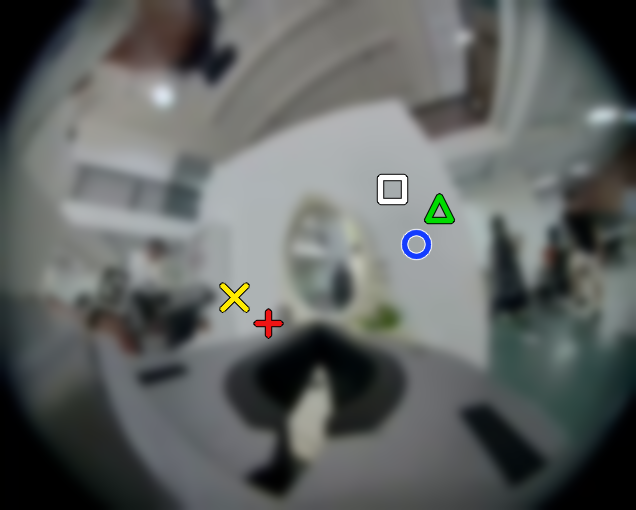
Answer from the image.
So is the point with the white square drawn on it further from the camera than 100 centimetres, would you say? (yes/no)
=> no
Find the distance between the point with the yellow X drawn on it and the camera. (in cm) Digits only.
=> 136
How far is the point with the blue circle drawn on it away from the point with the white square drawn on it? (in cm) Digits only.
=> 27
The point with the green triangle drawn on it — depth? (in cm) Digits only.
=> 50
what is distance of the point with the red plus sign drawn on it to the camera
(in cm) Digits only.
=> 101
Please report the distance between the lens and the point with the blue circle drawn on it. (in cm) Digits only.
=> 54
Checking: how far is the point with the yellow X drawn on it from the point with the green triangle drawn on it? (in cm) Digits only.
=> 173
